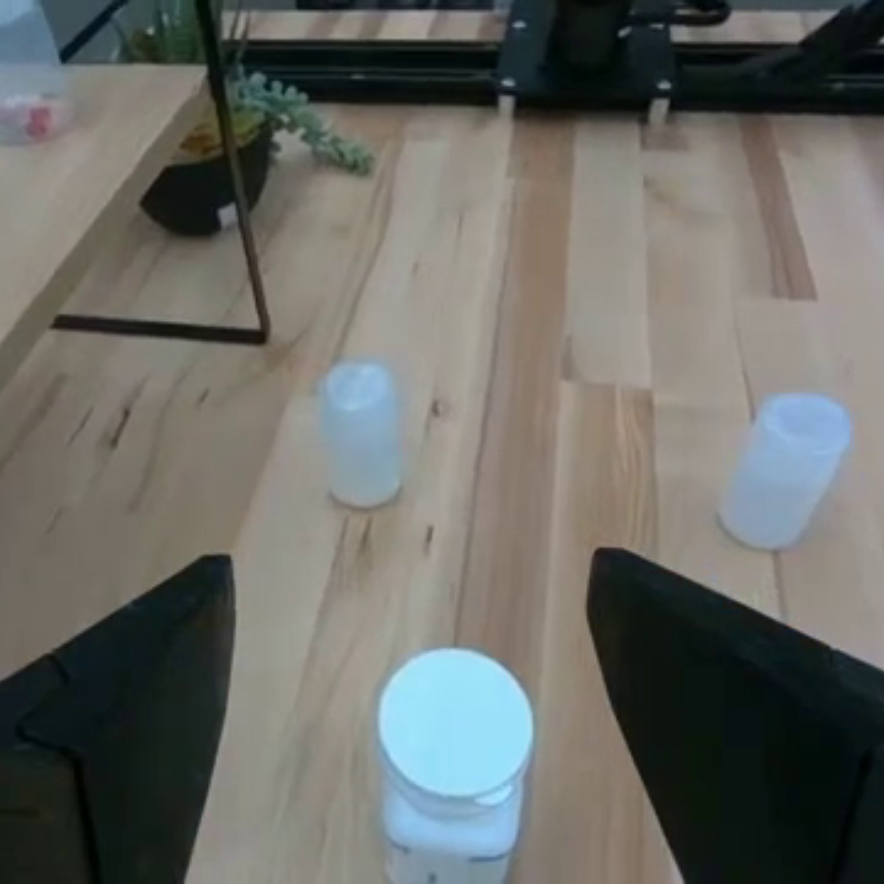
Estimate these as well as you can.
Q: Which side of the chunky white bottle at pixel (801, 433) is the inner side, facing the translucent bottle at pixel (11, 60), in the image, right or left?
A: Left.
Q: Does nudging the round cap at pixel (453, 703) on its right side, as the camera sees it, move it closer or farther, relative to the chunky white bottle at pixel (801, 433)?
A: Farther.
Q: After a 90-degree clockwise rotation of the image, is the round cap at pixel (453, 703) positioned above or below the translucent bottle at pixel (11, 60)?
A: Below.
